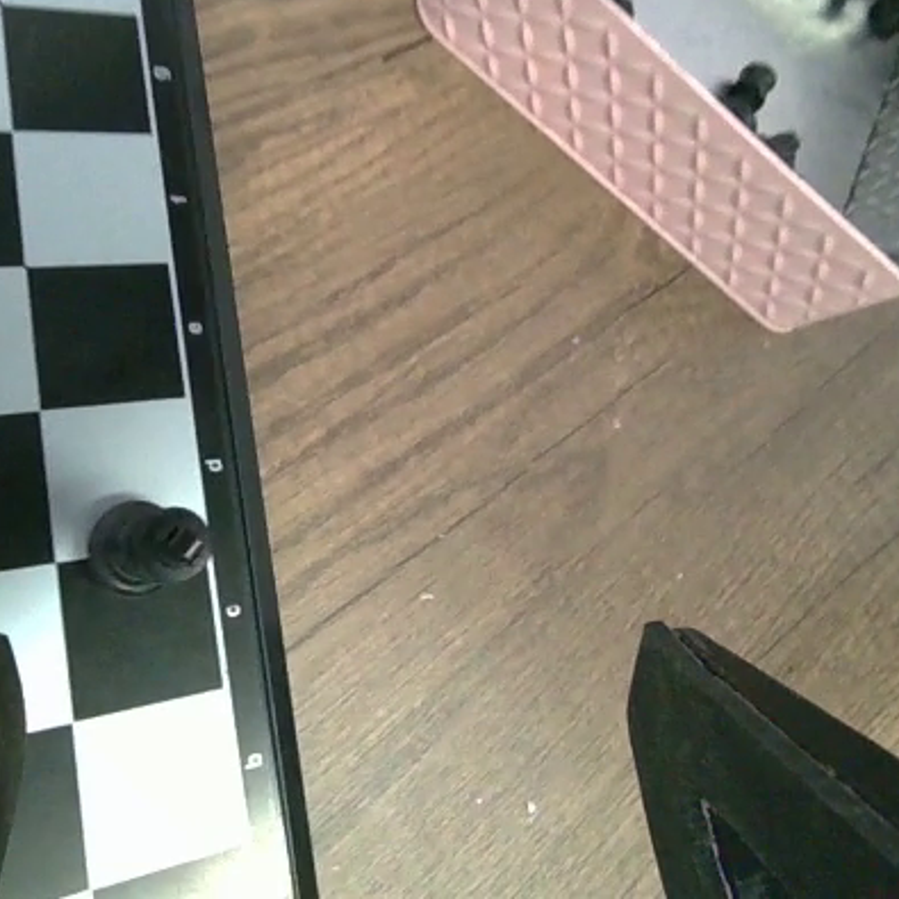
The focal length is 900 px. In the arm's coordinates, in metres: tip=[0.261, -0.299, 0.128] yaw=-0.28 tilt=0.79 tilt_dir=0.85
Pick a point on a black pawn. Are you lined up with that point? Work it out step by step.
Black pawn: at (149, 547)
Where the gripper would land if lowered straight down: (139, 644)
Error right in the image ≈ -0.005 m
Error up in the image ≈ 0.018 m
Image right, in the arm's axes = (cos(yaw), sin(yaw)) = (cos(-0.28), sin(-0.28)) = (0.961, -0.276)
Image up, in the arm's axes = (-sin(yaw), cos(yaw)) = (0.276, 0.961)
Move = error right × image right + error up × image up = -0.005 × (0.961, -0.276) + 0.018 × (0.276, 0.961) = (0.000, 0.019) m
Goal = tip + move = (0.261, -0.299) + (0.000, 0.019) = (0.261, -0.280) m
Distance to move = √(0.000² + 0.019²) = 0.019 m
Lined up (within 0.02 m)? 0.019 < 0.02, so yes
